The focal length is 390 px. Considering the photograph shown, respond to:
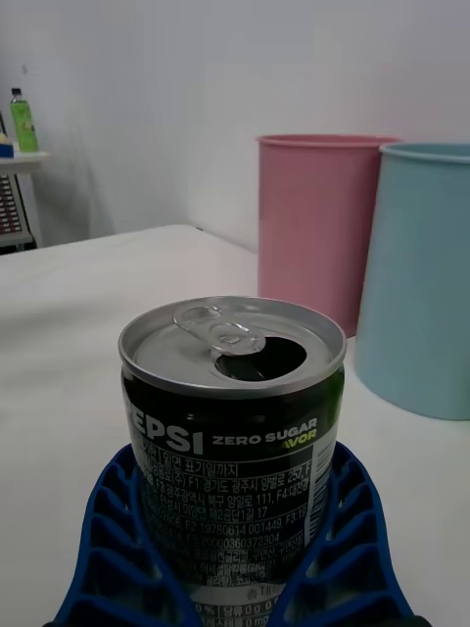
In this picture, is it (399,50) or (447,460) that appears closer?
(447,460)

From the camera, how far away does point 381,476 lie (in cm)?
29.5

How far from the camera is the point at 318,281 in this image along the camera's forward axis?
0.433 m

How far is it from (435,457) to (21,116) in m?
1.671

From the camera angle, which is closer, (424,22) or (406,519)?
(406,519)

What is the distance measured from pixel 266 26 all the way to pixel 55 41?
3.805 feet

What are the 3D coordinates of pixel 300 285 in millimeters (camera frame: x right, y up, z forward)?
(79, 35, 443)

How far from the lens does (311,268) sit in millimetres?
429

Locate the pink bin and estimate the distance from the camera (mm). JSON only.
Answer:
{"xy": [316, 226], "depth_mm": 404}

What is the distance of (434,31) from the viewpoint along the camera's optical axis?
39.3cm

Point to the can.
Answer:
[232,431]

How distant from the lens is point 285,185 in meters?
0.401

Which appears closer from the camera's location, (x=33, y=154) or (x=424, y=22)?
(x=424, y=22)

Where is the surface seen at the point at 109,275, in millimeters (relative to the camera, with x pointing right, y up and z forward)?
(-211, 70, 666)

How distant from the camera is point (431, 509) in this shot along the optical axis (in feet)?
0.884

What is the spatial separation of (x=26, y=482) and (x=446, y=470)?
0.326m

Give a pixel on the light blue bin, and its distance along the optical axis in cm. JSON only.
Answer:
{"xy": [420, 275], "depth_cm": 30.8}

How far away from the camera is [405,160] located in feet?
0.943

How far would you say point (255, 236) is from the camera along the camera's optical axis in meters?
0.747

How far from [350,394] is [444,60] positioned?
35.7cm
